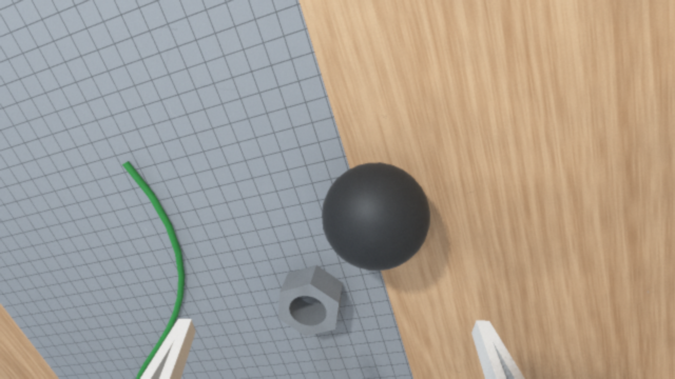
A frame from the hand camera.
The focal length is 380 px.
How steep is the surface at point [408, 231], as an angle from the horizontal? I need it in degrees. 38
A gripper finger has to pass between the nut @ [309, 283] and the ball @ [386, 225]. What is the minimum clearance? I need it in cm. 4.0
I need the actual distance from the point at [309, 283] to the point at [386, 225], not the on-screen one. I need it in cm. 8.6
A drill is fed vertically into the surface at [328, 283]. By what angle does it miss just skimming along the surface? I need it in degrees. 0
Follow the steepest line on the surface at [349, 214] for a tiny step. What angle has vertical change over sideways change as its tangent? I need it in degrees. 37
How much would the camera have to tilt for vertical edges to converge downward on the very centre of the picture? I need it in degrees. 26
